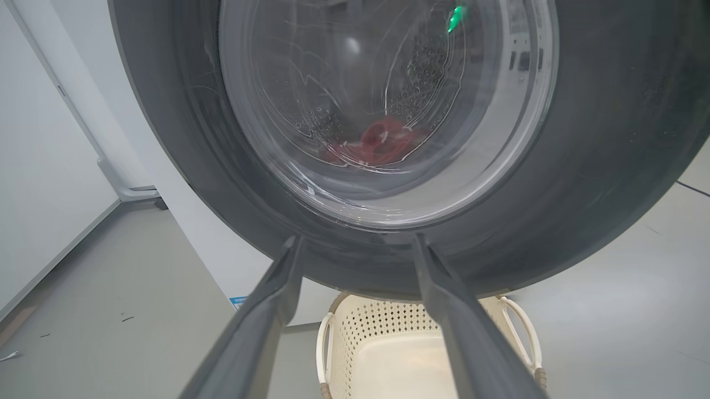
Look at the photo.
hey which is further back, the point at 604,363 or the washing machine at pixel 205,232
point at 604,363

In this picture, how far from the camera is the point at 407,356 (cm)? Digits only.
45.6

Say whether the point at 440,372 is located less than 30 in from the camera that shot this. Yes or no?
yes

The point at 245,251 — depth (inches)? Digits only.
15.2

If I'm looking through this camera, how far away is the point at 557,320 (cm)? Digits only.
54.6

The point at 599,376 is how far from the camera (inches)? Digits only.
18.0

